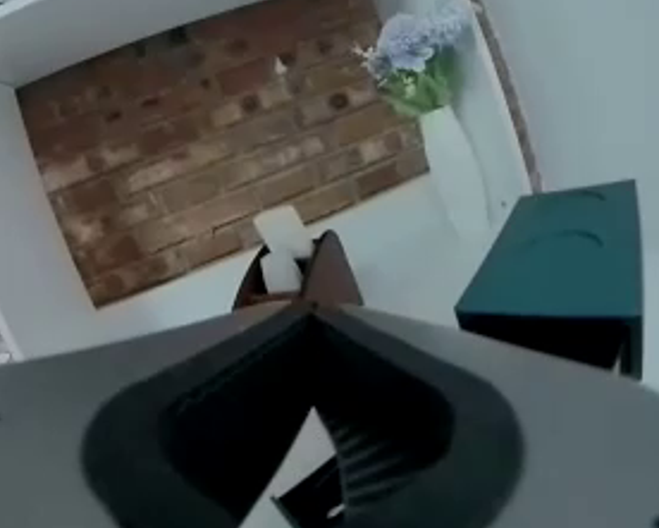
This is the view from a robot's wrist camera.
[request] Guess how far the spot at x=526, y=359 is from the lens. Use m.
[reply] 0.080 meters
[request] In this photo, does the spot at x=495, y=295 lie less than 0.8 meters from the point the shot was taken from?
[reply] yes
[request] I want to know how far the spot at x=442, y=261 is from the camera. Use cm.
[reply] 55.3 centimeters
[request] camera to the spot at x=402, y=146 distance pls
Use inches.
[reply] 29.1 inches
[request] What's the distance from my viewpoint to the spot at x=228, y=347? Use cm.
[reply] 9.4 centimeters
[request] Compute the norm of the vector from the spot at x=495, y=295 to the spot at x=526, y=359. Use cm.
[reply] 26.0 centimeters
